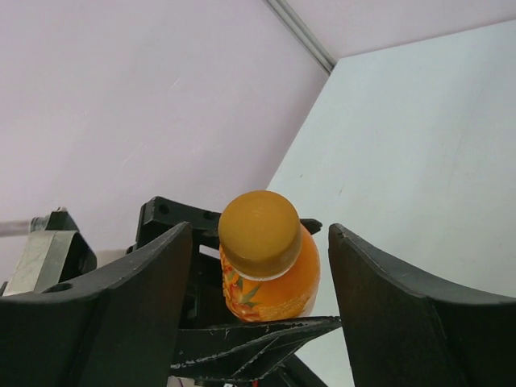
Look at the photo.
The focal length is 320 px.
Wider than 2 inches? I mean the orange cap. Answer in JSON.
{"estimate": false}
What's the camera's distance to the orange bottle? In inches, please. Answer in JSON.
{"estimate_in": 5.7}
Find the distance between the orange cap and the camera. In inches, please. Answer in JSON.
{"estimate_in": 5.9}
